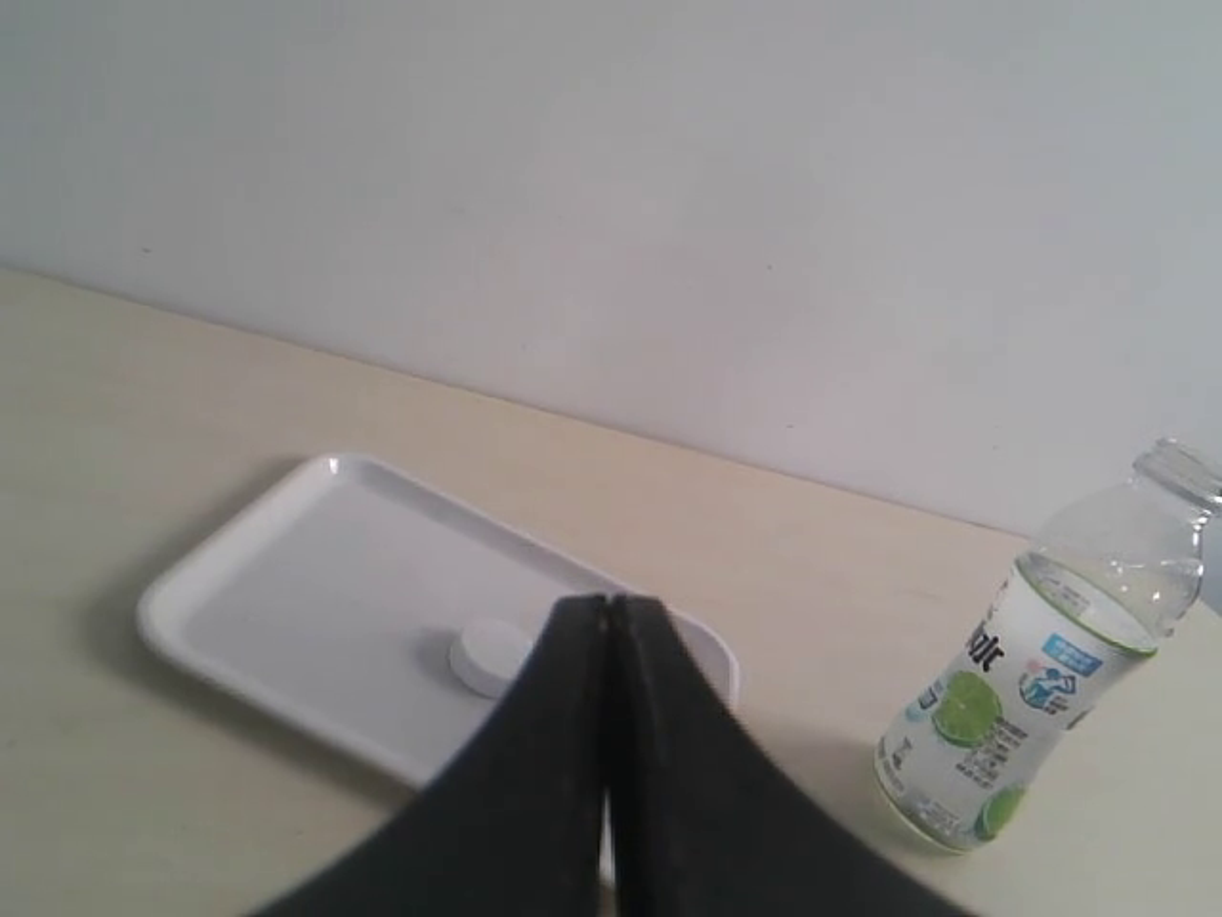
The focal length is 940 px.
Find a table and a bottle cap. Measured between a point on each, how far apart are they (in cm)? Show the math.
Table: pixel (115, 383), depth ≈ 51.8 cm
Bottle cap: pixel (484, 658), depth ≈ 42.8 cm
Offset across the image ≈ 24.8 cm
Depth offset = 51.8 − 42.8 = 9.0 cm
Straight-line distance = √(offset across the image² + depth offset²) = √(24.8² + 9.0²) = 26.4 cm
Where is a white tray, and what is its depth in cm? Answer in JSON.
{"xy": [251, 581], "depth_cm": 42.6}
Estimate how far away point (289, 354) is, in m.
0.626
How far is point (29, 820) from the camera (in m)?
0.298
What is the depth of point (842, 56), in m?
0.613
